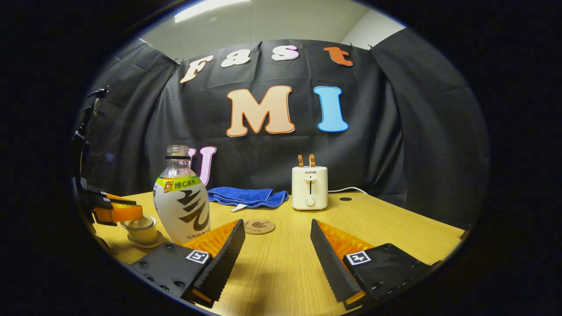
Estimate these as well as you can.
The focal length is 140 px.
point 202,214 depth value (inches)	5.4
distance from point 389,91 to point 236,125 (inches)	38.5
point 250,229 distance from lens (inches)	13.1
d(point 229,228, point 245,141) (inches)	26.4
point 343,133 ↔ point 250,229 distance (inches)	25.4
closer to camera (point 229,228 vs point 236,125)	point 229,228
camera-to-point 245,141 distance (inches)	29.3
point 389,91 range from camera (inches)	22.8
